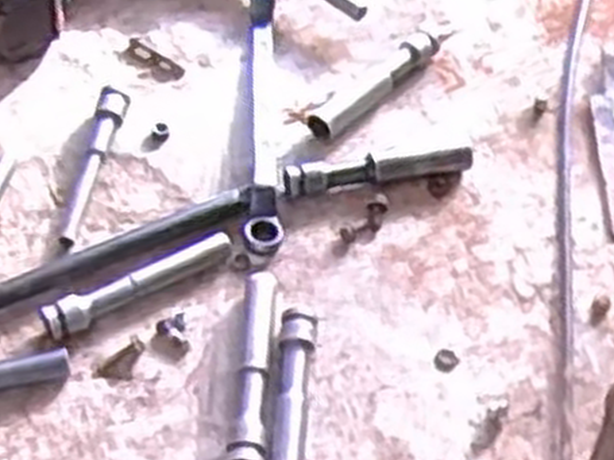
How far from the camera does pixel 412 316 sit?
67.9 cm

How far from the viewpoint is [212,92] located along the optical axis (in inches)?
30.75

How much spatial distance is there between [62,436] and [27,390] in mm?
36

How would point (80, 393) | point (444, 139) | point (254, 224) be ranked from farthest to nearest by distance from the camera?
point (444, 139)
point (254, 224)
point (80, 393)

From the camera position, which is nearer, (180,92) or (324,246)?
(324,246)

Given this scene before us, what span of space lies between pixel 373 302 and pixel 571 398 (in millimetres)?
130

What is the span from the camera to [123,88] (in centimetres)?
77.8

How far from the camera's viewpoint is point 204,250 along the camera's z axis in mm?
682

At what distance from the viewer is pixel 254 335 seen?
644 mm

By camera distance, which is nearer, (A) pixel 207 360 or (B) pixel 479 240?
(A) pixel 207 360

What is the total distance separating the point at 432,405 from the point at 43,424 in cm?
22.7

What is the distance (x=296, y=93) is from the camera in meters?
0.791

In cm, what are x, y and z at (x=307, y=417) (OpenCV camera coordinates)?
(0.0, 10.9, 62.5)

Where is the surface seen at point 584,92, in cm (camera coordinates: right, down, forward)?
(20.4, -10.1, 81.4)

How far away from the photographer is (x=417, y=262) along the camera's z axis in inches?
27.74

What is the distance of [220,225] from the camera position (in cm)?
69.5

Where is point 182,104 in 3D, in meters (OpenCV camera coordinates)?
(-0.090, -0.091, 0.773)

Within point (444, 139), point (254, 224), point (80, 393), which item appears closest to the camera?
point (80, 393)

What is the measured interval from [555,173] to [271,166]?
0.198m

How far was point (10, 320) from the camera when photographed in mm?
647

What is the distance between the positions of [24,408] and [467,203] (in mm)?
324

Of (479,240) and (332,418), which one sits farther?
(479,240)

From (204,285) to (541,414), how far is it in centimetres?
21.9
